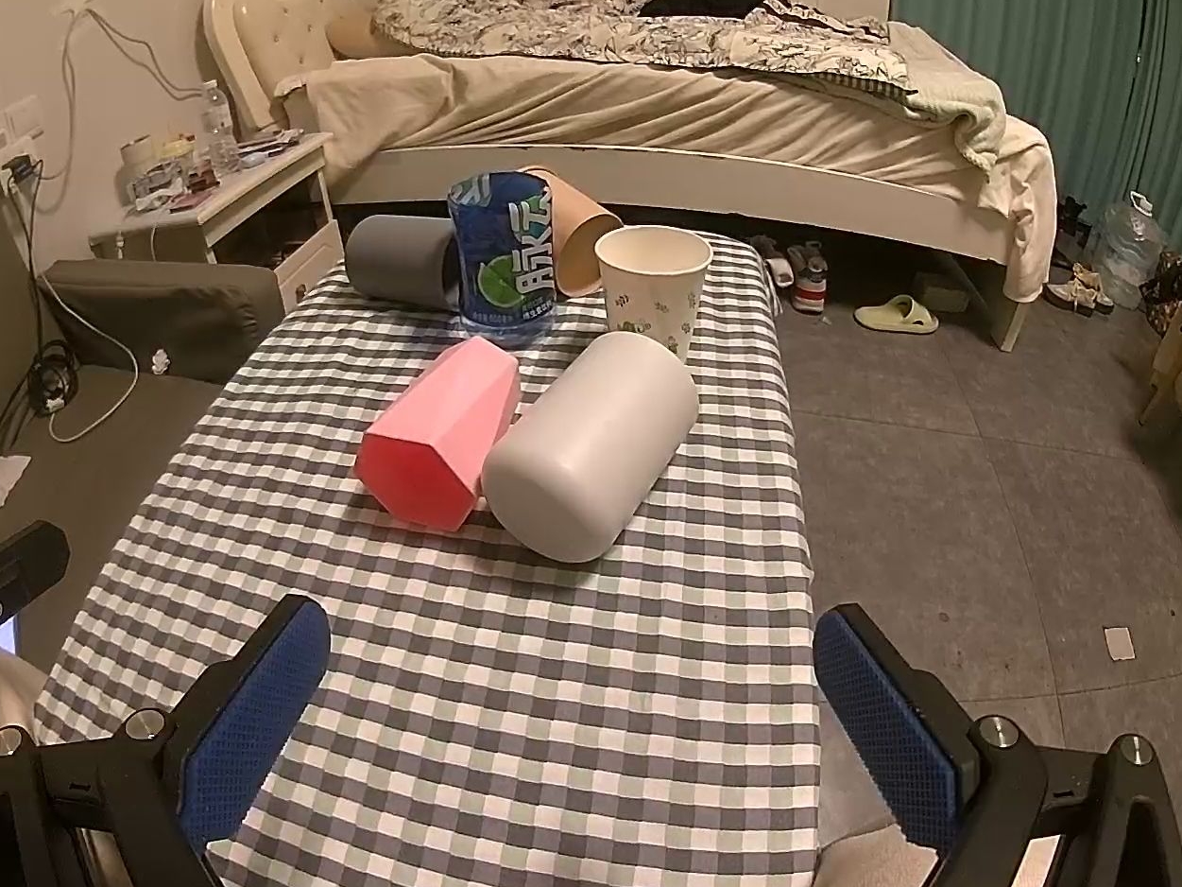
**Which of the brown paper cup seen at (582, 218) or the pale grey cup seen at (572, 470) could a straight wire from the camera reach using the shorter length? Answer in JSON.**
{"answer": "the pale grey cup"}

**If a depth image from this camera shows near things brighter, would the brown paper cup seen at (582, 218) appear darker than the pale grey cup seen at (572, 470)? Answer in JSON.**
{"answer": "yes"}

